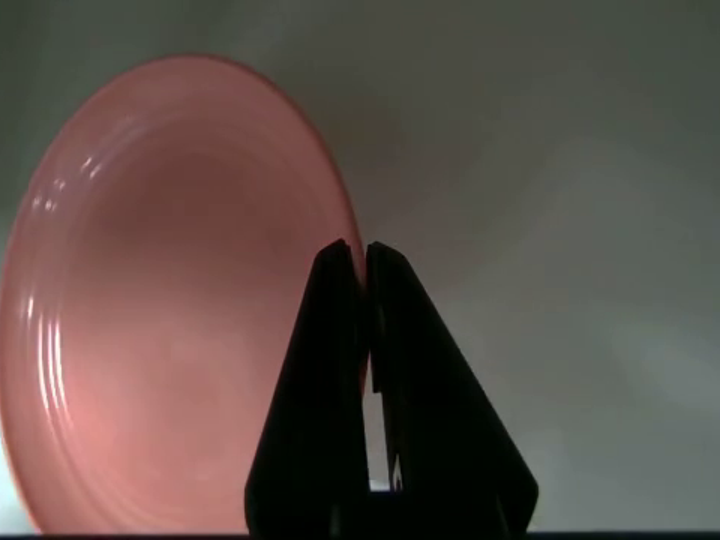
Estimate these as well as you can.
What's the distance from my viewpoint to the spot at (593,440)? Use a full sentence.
The depth of the spot at (593,440) is 165 millimetres.
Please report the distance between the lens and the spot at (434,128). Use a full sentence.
The spot at (434,128) sits 209 millimetres from the camera.
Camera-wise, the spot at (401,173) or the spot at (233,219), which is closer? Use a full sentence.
Comparing how far the spot at (401,173) and the spot at (233,219) are from the camera, the nearer is the spot at (233,219).
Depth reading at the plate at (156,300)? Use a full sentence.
The depth of the plate at (156,300) is 175 millimetres.
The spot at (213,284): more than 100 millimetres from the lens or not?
yep
